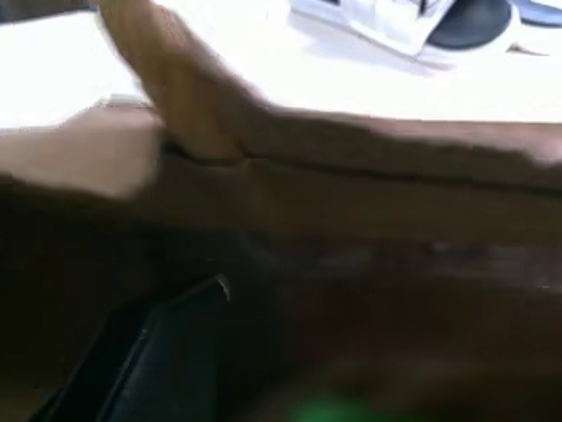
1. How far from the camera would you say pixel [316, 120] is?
0.068 m
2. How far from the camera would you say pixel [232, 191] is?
0.078 m
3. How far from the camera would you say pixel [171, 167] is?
0.077 m
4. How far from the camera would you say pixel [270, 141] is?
0.070 m
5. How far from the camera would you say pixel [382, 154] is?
0.069 m
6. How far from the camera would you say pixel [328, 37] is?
0.494 m
